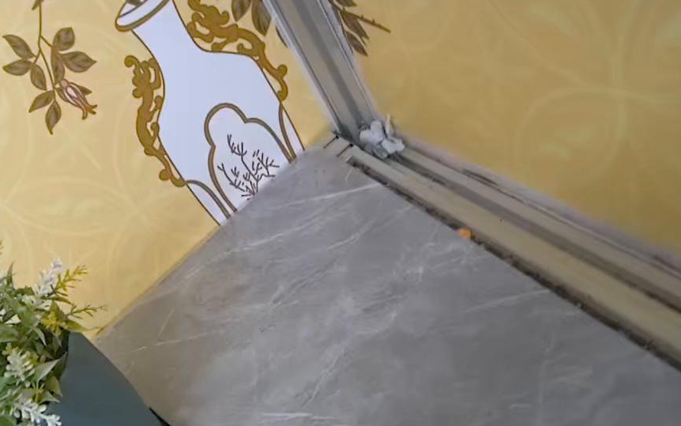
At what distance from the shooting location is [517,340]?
1.067 feet

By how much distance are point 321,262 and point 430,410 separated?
16.2 cm

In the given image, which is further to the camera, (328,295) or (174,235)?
(174,235)

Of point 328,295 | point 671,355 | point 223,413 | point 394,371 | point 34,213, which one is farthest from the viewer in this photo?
point 34,213

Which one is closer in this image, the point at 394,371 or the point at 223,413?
the point at 394,371

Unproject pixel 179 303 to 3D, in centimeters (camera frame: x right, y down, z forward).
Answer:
(-15.5, 8.2, 49.5)

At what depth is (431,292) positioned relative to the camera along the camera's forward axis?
37.5cm

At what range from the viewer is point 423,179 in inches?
19.19

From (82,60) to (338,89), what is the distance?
24.6cm

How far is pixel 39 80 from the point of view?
0.439 meters

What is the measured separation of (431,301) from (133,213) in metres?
0.311

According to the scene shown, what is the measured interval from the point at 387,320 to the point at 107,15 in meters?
0.331

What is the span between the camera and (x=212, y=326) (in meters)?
0.447

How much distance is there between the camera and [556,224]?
1.251 ft

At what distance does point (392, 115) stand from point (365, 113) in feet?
0.119

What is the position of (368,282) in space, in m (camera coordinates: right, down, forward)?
(0.018, 0.049, 0.405)

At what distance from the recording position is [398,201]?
45.6cm

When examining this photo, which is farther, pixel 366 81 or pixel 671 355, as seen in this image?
pixel 366 81

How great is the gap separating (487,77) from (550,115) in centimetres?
5.2

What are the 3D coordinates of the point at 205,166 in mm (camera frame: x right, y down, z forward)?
(-138, -43, 534)

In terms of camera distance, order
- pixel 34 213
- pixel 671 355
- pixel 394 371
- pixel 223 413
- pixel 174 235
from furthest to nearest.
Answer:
1. pixel 174 235
2. pixel 34 213
3. pixel 223 413
4. pixel 394 371
5. pixel 671 355

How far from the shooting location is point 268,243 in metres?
0.495

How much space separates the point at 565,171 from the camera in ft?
1.311
